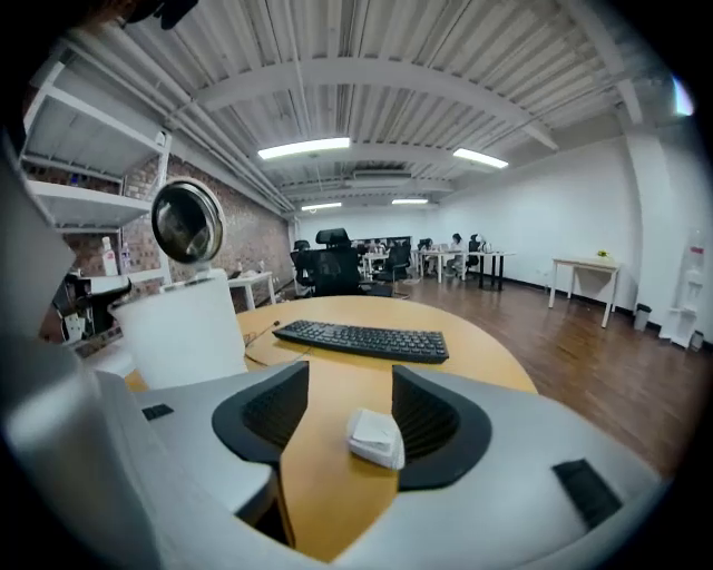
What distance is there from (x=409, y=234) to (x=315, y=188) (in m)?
3.077

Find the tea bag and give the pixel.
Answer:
[375, 436]

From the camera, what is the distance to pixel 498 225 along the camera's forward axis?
296.0 centimetres

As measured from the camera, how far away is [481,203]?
3.264 metres

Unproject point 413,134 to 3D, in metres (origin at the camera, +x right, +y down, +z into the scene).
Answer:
(0.973, -2.473, 2.137)

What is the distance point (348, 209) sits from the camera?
4.830 metres

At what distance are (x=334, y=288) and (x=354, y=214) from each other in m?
3.836

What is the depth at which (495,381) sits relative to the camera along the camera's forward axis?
0.690ft

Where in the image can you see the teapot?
(184, 328)

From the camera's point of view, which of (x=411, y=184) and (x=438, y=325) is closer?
(x=438, y=325)

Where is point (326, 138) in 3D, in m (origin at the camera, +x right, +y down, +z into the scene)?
(-0.317, -1.656, 1.545)

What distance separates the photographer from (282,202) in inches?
155.31

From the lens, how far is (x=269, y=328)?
52.2 centimetres

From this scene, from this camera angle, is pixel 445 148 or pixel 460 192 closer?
pixel 445 148

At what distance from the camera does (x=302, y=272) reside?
10.218 ft

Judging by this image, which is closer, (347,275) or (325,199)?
(347,275)

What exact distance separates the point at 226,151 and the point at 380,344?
2738 millimetres

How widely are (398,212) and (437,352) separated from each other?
5.328m

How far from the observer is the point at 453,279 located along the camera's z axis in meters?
3.676
